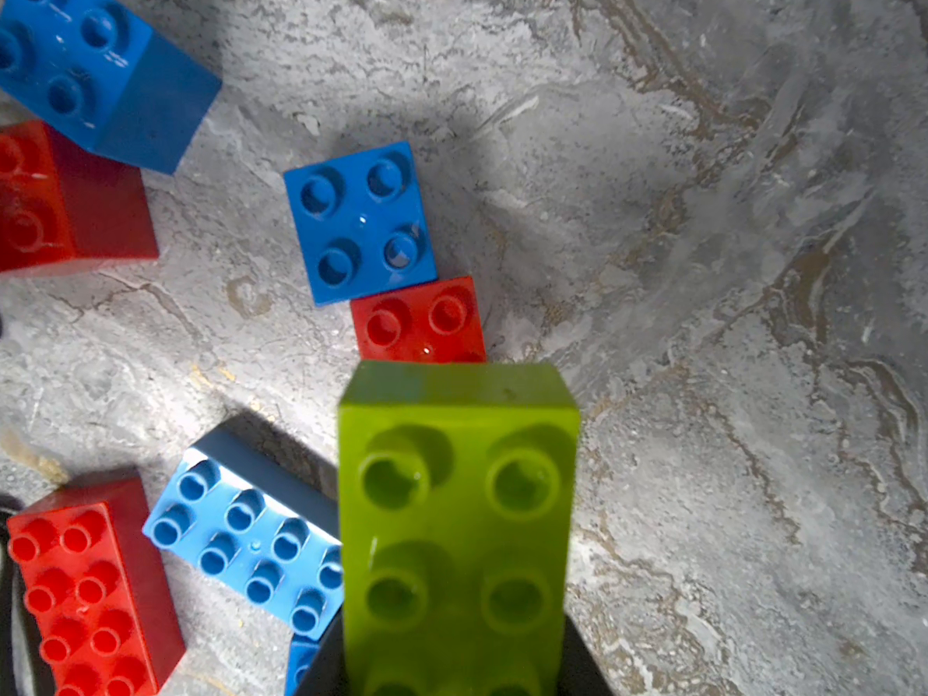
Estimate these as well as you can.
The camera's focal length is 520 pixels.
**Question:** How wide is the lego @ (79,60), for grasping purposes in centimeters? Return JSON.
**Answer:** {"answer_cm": 3.1}

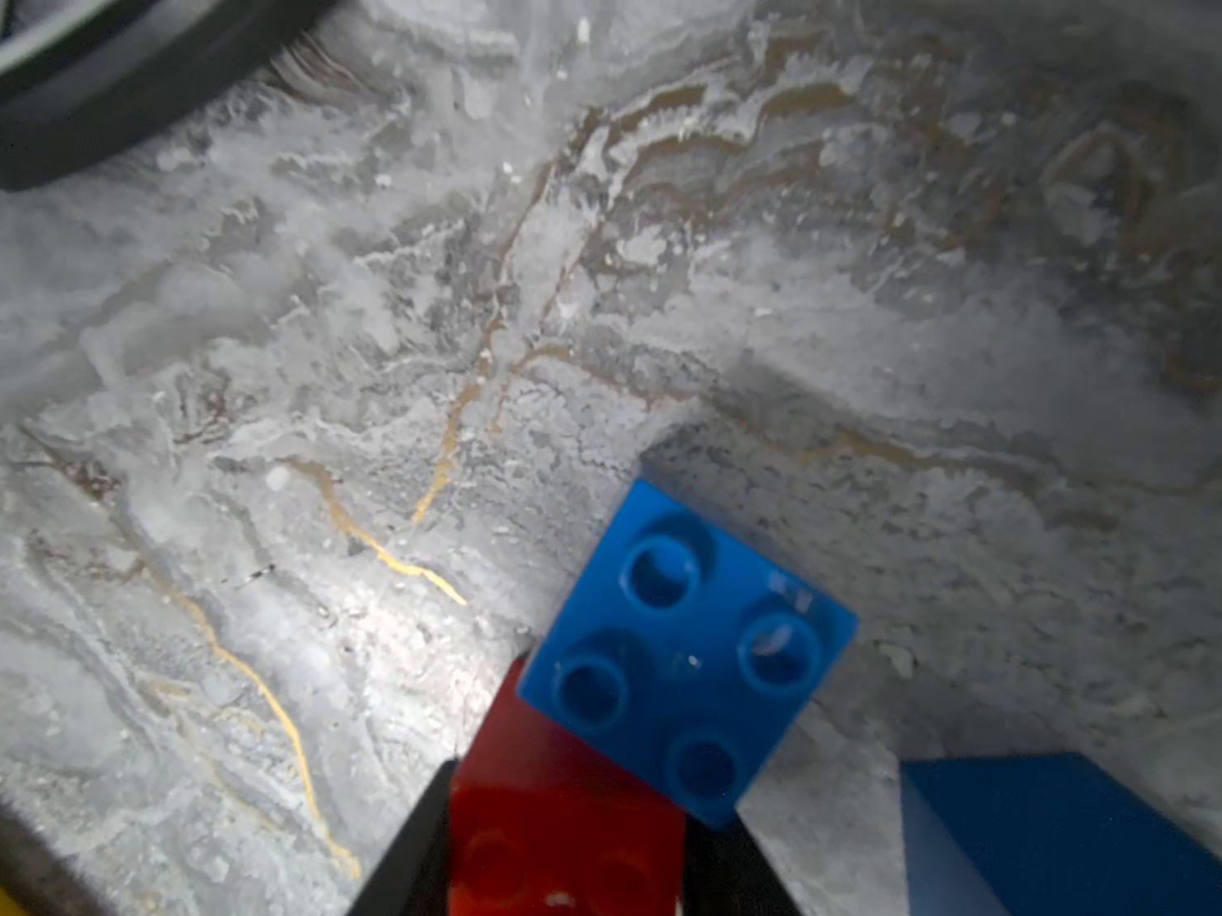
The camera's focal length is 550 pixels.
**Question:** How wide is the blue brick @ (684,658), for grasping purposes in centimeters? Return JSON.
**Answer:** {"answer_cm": 3.1}

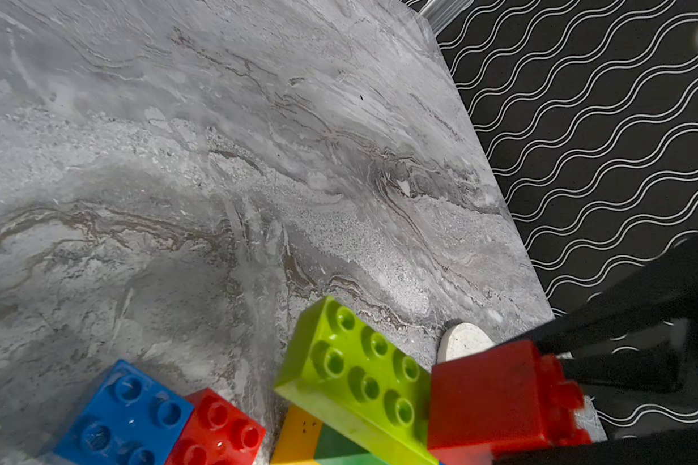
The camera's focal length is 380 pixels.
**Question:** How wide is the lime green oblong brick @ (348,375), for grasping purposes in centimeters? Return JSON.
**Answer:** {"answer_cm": 3.5}

